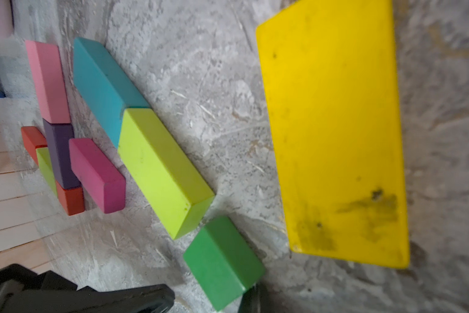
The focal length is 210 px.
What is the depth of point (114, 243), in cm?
20.2
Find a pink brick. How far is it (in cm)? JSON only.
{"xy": [102, 179], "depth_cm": 14.6}
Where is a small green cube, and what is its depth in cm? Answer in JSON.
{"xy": [224, 265], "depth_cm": 8.6}
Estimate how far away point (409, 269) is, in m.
0.061
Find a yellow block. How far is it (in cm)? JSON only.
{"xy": [327, 43], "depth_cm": 4.6}
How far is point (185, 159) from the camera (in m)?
0.103
